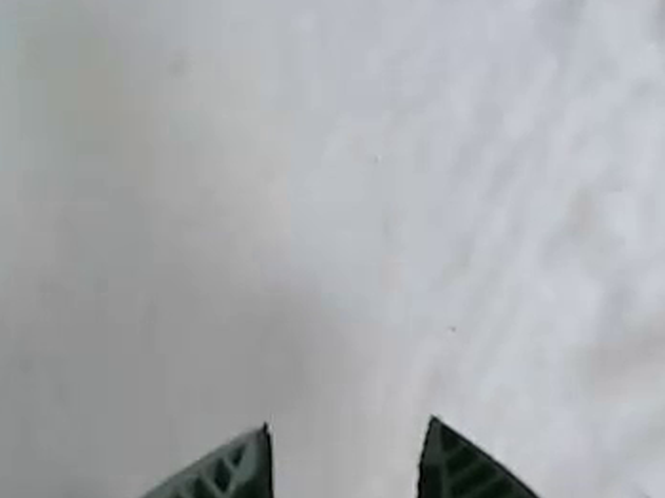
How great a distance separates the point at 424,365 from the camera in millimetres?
178

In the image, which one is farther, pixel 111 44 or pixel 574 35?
pixel 111 44

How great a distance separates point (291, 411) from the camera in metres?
0.18

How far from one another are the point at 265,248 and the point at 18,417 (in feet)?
0.22

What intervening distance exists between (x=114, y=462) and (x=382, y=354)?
0.06 metres

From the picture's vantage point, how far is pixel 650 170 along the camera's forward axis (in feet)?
0.59

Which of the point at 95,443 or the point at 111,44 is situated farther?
the point at 111,44

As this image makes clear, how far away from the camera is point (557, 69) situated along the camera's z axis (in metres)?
0.19

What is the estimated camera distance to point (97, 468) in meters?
0.19

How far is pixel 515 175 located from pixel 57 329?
109 millimetres

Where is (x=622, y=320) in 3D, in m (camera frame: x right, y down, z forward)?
(0.058, 0.014, 0.173)

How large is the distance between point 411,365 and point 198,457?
0.164 feet

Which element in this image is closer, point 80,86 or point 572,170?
point 572,170

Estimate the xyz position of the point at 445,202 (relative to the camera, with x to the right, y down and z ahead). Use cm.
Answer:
(2.4, -1.0, 18.6)

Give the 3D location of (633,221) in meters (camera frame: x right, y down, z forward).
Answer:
(0.062, -0.006, 0.178)

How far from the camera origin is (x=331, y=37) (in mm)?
202

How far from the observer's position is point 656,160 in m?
0.18

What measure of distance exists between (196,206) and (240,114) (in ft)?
0.08

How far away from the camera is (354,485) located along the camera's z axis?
0.17m

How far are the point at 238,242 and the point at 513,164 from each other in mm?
63

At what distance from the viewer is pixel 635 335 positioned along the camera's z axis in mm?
172
